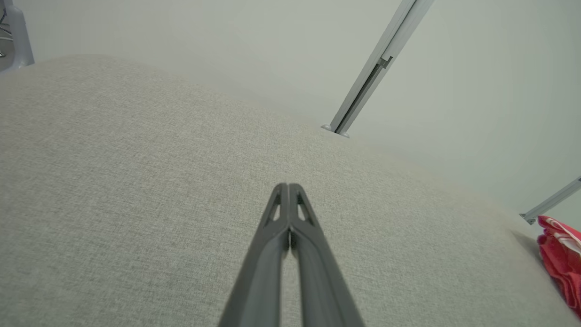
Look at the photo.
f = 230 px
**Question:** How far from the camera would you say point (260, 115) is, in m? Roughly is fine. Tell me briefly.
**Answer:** From the viewpoint of this photo, point (260, 115) is 0.39 m away.

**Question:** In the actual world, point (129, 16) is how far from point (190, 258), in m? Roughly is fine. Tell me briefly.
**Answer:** The real-world distance between point (129, 16) and point (190, 258) is approximately 0.75 m.

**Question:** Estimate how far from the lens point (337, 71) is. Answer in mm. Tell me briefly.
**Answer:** Point (337, 71) has a depth from the camera of 698 mm.

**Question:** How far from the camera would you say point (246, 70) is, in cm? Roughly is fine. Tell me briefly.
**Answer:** Measured from the camera, point (246, 70) is 71 cm away.

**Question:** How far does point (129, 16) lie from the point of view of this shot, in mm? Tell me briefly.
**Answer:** Point (129, 16) is at a depth of 627 mm.

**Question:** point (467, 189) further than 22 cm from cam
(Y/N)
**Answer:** Y

